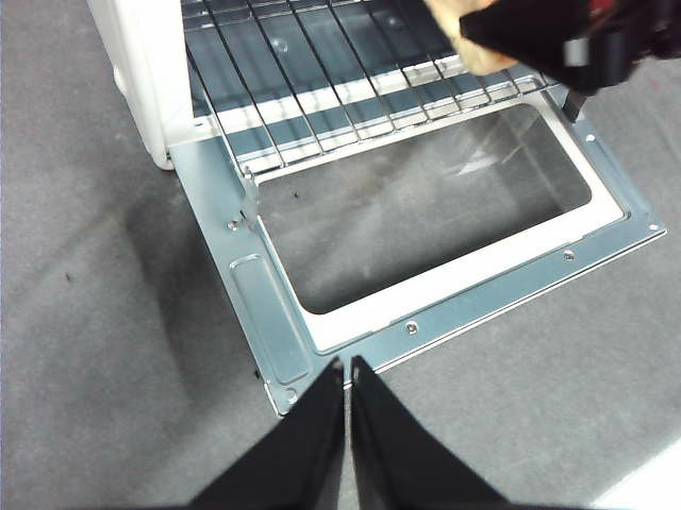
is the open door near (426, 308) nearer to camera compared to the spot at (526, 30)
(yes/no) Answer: No.
